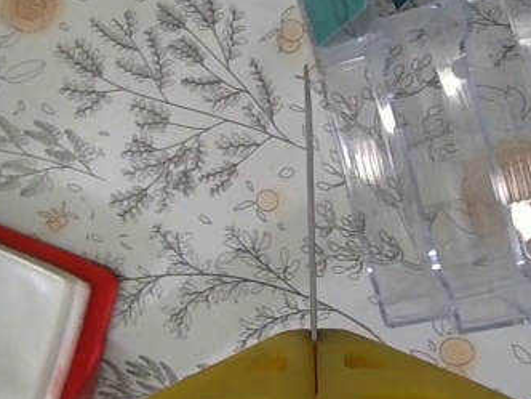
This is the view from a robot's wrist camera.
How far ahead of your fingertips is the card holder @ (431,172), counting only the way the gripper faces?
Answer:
That'd be 14.2 centimetres.
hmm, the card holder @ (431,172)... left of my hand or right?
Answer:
The answer is right.
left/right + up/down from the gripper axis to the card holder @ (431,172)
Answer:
It's 4.8 centimetres right and 4.8 centimetres down in the gripper's frame.
